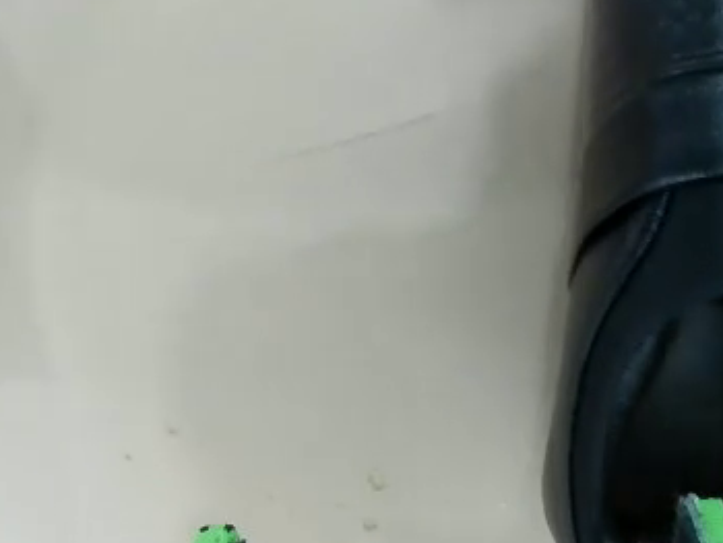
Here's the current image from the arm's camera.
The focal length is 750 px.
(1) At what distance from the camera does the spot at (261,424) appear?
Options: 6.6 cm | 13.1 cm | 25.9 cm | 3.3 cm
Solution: 25.9 cm
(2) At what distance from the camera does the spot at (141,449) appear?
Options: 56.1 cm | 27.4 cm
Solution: 27.4 cm
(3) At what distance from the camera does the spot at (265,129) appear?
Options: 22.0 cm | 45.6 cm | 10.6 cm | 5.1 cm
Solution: 22.0 cm
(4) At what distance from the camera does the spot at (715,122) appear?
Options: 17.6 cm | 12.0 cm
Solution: 12.0 cm
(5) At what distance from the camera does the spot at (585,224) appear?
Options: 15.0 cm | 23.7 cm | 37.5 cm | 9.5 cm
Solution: 15.0 cm
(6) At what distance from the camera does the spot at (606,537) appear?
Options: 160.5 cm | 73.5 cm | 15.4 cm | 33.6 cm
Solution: 15.4 cm
